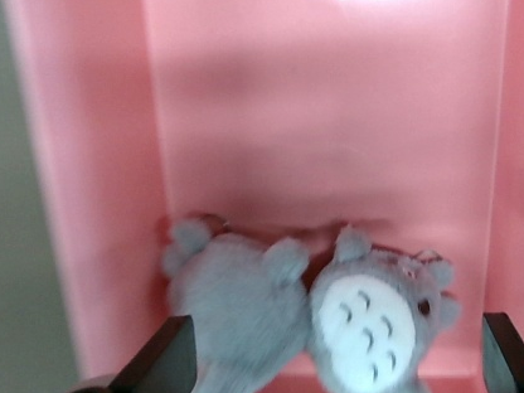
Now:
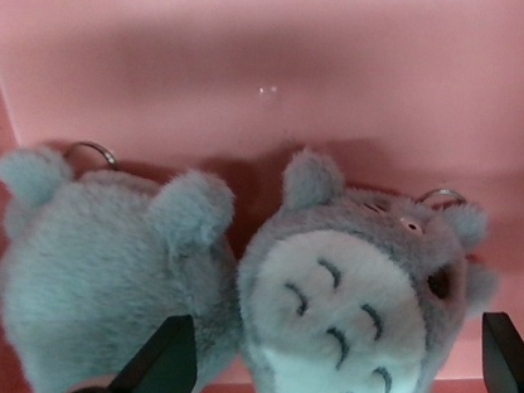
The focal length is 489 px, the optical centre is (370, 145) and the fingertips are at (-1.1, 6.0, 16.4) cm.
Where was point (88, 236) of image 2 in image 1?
[232, 273]
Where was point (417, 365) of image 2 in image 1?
[410, 352]
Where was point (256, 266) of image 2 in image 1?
[322, 294]
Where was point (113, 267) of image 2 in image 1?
[247, 292]
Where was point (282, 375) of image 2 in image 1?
[336, 355]
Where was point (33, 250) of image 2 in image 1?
[200, 279]
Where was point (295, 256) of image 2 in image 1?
[345, 289]
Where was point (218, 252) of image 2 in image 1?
[298, 284]
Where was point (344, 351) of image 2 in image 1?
[371, 342]
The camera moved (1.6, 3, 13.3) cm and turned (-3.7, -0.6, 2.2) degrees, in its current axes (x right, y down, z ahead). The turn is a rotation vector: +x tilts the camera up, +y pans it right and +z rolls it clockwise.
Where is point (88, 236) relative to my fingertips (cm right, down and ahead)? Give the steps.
Match in image 1: (232, 273)
Lens distortion: small
Corrected for the turn = (232, 273) rotated by (3.7, 0.6, -2.2) degrees = (244, 244)
Parallax in x = 244 − 88 = 156 px
Pixels from centre = 244 − 370 = -126 px
Depth = (focal length × move right − pixels from centre × move ahead) ÷ parallax = (489 × 1.6 − (-126) × 13.3) ÷ 156 = (782.4 − (-1675.8)) ÷ 156 = 2458.2 ÷ 156 = 15.8 cm
Right of the camera = (x − centre x) × depth ÷ focal length = (88 − 370) × 15.8 ÷ 489 = -9.1 cm
Down from the camera = (y − centre y) × depth ÷ focal length = (236 − 145) × 15.8 ÷ 489 = 2.9 cm
From the fingertips = (right, down, depth) − fingertips = (-9.1, 2.9, 15.8) − (-1.1, 6.0, 16.4) = (-8.0, -3.1, -0.6) cm
If I closed now, would that point be between the fingertips? no
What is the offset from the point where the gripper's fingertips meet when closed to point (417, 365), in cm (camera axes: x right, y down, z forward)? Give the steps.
Match in image 1: (410, 352)
Lens distortion: small
Corrected for the turn = (410, 352) rotated by (3.7, 0.6, -2.2) degrees = (421, 314)
Parallax in y = 314 − 365 = -51 px
Pixels from centre = 314 − 145 = 169 px
Depth = (focal length × move down − pixels from centre × move ahead) ÷ parallax = (489 × 3 − 169 × 13.3) ÷ (-51) = (1467 − 2247.7) ÷ (-51) = -780.7 ÷ (-51) = 15.3 cm
Right of the camera = (x − centre x) × depth ÷ focal length = (417 − 370) × 15.3 ÷ 489 = 1.5 cm
Down from the camera = (y − centre y) × depth ÷ focal length = (365 − 145) × 15.3 ÷ 489 = 6.9 cm
From the fingertips = (right, down, depth) − fingertips = (1.5, 6.9, 15.3) − (-1.1, 6.0, 16.4) = (2.6, 0.9, -1.1) cm
If I closed now, would that point be between the fingertips? maybe
